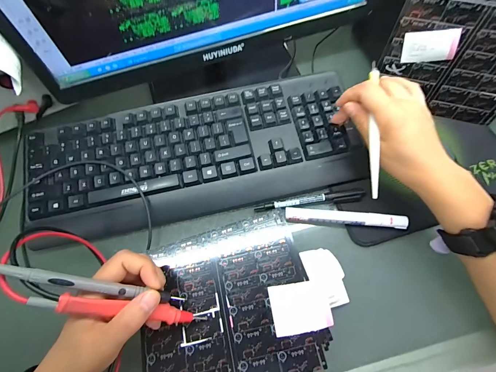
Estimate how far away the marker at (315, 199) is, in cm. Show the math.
Edges: (255, 206), (365, 194)
Actual size across the line of sight ≈ 13.9 cm
Size in the image = sqrt((365 - 255)^2 + (206 - 194)^2) = 111 px
Focal length ≈ 280 px
Distance from the camera = focal length * actual size / size in the image = 280 * 13.9 / 111 = 35.1 cm
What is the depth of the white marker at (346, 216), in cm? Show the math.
Edges: (284, 214), (408, 222)
Actual size across the line of sight ≈ 15.2 cm
Size in the image = sqrt((408 - 284)^2 + (222 - 214)^2) = 124 px
Distance from the camera = focal length * actual size / size in the image = 280 * 15.2 / 124 = 34.3 cm
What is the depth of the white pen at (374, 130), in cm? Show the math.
Edges: (374, 60), (373, 198)
Actual size across the line of sight ≈ 14.2 cm
Size in the image = sqrt((374 - 373)^2 + (198 - 60)^2) = 138 px
Distance from the camera = focal length * actual size / size in the image = 280 * 14.2 / 138 = 28.8 cm
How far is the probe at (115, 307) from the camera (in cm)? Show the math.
Edges: (27, 299), (206, 317)
Actual size across the line of sight ≈ 15.5 cm
Size in the image = sqrt((206 - 27)^2 + (317 - 299)^2) = 180 px
Distance from the camera = focal length * actual size / size in the image = 280 * 15.5 / 180 = 24.1 cm
